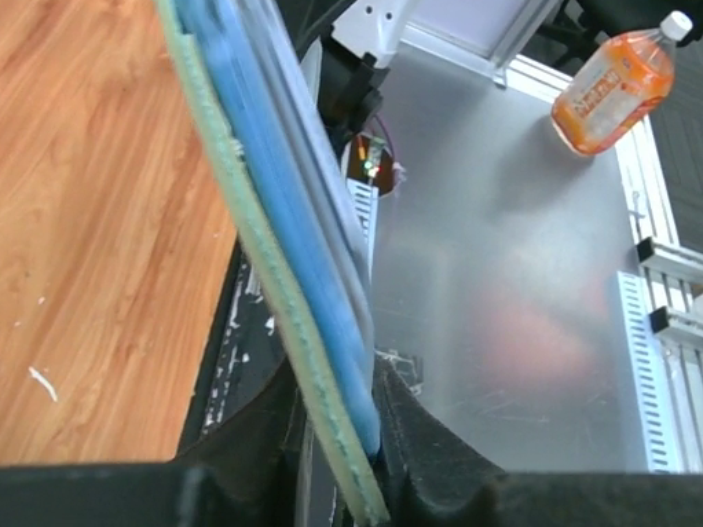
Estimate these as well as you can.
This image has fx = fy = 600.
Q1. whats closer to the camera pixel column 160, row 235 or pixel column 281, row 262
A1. Pixel column 281, row 262.

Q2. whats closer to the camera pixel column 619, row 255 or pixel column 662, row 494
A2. Pixel column 662, row 494.

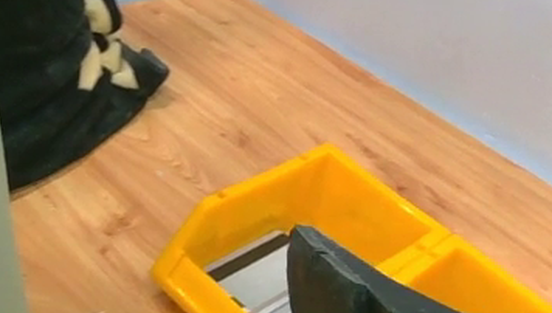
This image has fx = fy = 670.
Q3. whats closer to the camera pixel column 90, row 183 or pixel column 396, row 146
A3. Pixel column 90, row 183.

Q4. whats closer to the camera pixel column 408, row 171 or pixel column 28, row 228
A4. Pixel column 28, row 228.

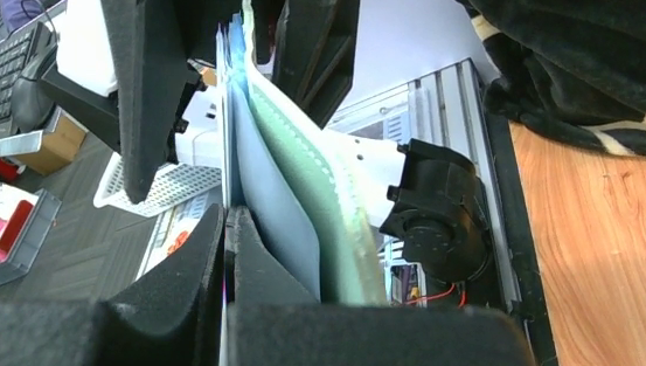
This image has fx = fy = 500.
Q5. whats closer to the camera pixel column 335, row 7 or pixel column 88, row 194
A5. Pixel column 335, row 7.

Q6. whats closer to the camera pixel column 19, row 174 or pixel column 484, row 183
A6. Pixel column 484, row 183.

